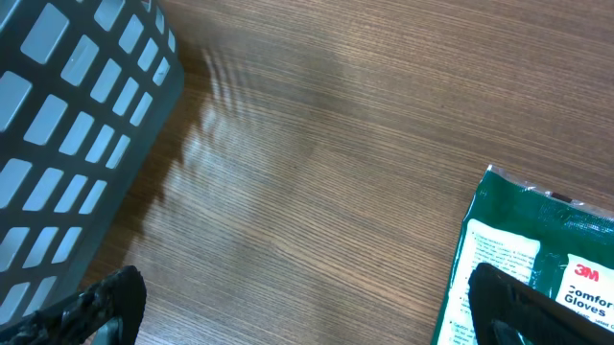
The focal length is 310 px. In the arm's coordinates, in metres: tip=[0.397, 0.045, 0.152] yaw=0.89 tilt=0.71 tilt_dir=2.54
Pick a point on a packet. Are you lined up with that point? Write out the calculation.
Packet: at (533, 233)
Going straight down, the gripper lands at: (320, 264)
Offset right in the picture ≈ 0.162 m
Offset up in the picture ≈ 0.023 m
Picture right, in the arm's axes = (cos(yaw), sin(yaw)) = (cos(0.89), sin(0.89)) = (0.629, 0.777)
Picture up, in the arm's axes = (-sin(yaw), cos(yaw)) = (-0.777, 0.629)
Move = offset right × picture right + offset up × picture up = 0.162 × (0.629, 0.777) + 0.023 × (-0.777, 0.629) = (0.084, 0.140) m
Target = tip + move = (0.397, 0.045) + (0.084, 0.140) = (0.481, 0.185) m
Distance to move = √(0.084² + 0.140²) = 0.163 m
Lined up (within 0.02 m)? 0.163 ≥ 0.02, so no
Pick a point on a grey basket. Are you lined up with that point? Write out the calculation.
Grey basket: at (92, 71)
Going straight down, the gripper lands at: (320, 264)
Offset right in the picture ≈ -0.130 m
Offset up in the picture ≈ 0.111 m
Picture right, in the arm's axes = (cos(yaw), sin(yaw)) = (cos(0.89), sin(0.89)) = (0.629, 0.777)
Picture up, in the arm's axes = (-sin(yaw), cos(yaw)) = (-0.777, 0.629)
Move = offset right × picture right + offset up × picture up = -0.130 × (0.629, 0.777) + 0.111 × (-0.777, 0.629) = (-0.168, -0.031) m
Target = tip + move = (0.397, 0.045) + (-0.168, -0.031) = (0.229, 0.014) m
Distance to move = √((-0.168)² + (-0.031)²) = 0.171 m
Lined up (within 0.02 m)? 0.171 ≥ 0.02, so no
